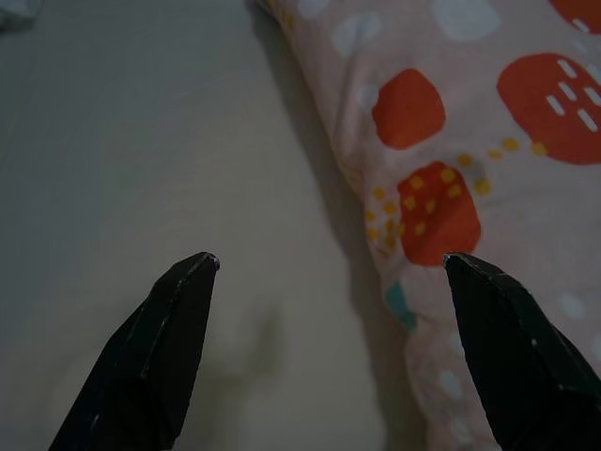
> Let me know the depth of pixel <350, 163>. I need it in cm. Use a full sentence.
Measured from the camera, pixel <350, 163> is 30 cm away.
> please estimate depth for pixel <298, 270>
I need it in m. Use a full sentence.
Pixel <298, 270> sits 0.35 m from the camera.
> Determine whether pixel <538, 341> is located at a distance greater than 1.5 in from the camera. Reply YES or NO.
YES
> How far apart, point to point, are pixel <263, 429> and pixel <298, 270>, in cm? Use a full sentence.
A string stretched from pixel <263, 429> to pixel <298, 270> would measure 13 cm.
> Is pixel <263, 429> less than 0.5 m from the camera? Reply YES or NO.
YES
